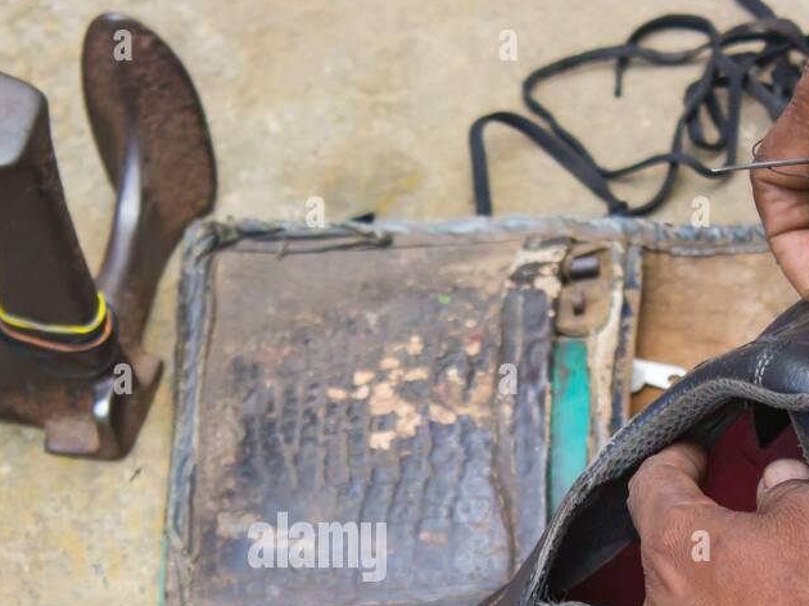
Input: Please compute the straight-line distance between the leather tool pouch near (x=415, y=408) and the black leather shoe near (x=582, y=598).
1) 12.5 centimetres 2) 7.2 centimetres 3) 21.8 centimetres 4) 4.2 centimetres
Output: 3
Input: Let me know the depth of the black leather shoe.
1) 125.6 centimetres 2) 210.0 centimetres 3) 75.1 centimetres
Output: 3
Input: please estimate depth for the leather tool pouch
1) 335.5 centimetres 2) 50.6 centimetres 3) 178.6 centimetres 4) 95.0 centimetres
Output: 4
